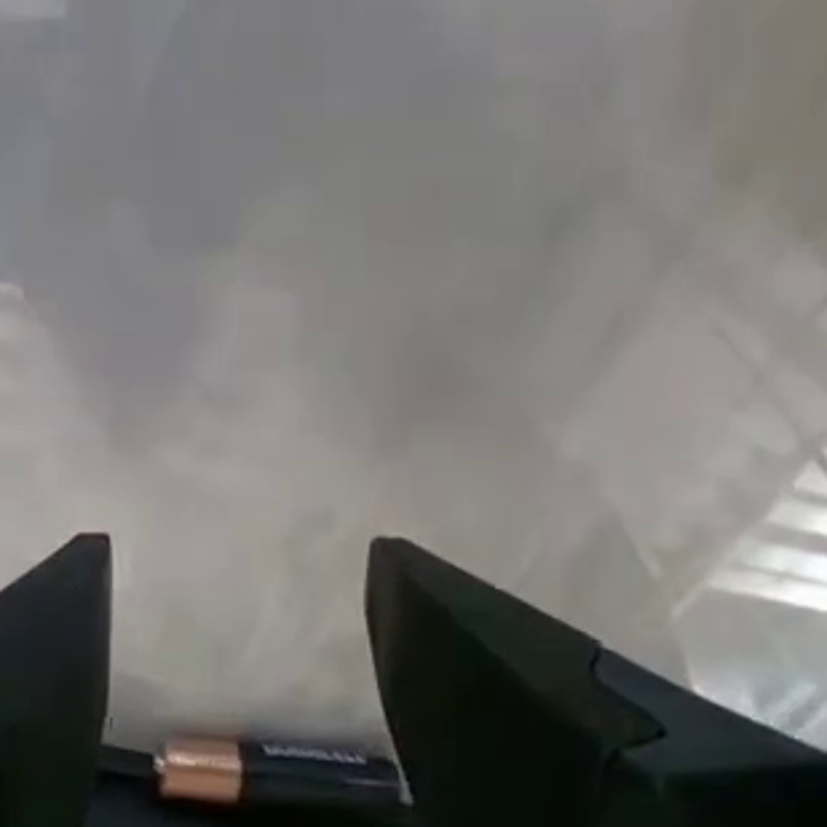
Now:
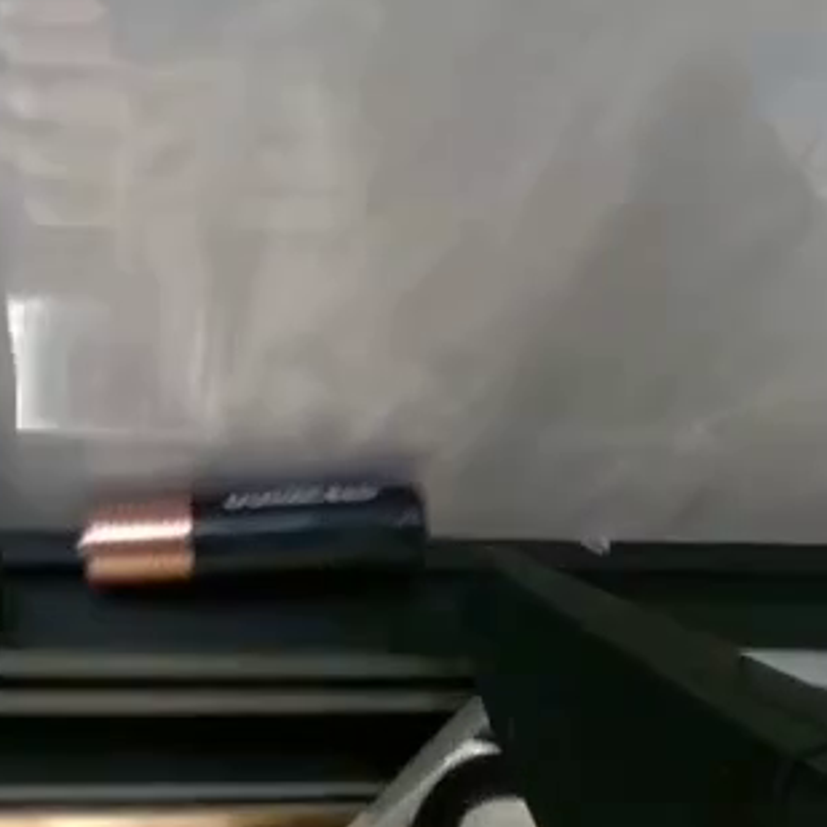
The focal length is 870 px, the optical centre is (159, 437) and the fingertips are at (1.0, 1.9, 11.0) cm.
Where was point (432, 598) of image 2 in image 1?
out of view
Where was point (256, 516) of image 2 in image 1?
[289, 762]
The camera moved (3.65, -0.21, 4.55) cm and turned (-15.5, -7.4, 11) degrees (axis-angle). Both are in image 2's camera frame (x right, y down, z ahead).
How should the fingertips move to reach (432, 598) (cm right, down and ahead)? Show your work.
Match in image 1: out of view, so can't triangulate
Depth ~ 11.7 cm
Right of the camera = (x - centre x) * depth / focal length = (432 - 159) * 11.7 / 870 = 3.7 cm
Down from the camera = (y - centre y) * depth / focal length = (598 - 437) * 11.7 / 870 = 2.2 cm
From the fingertips = (right, down, depth) - fingertips = (3.7, 2.2, 11.7) - (1.0, 1.9, 11.0) = (2.7, 0.3, 0.7) cm
Between the fingers? maybe
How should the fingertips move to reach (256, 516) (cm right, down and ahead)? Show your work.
Match in image 1: (289, 762)
Lens distortion: small
Without the rotation = (289, 762) rotated by (15.5, 7.4, -11) degrees = (432, 480)
Disparity in x = 432 - 256 = 176 px
Pixels from centre = 432 - 159 = 273 px
Depth = (focal length * move right - pixels from centre * move ahead) / disparity = (870 * 3.65 - 273 * 4.55) / 176 = (3175.5 - 1242.15) / 176 = 1933.35 / 176 = 11.0 cm
Right of the camera = (x - centre x) * depth / focal length = (256 - 159) * 11.0 / 870 = 1.2 cm
Down from the camera = (y - centre y) * depth / focal length = (516 - 437) * 11.0 / 870 = 1.0 cm
From the fingertips = (right, down, depth) - fingertips = (1.2, 1.0, 11.0) - (1.0, 1.9, 11.0) = (0.2, -0.9, 0.0) cm
Between the fingers? yes
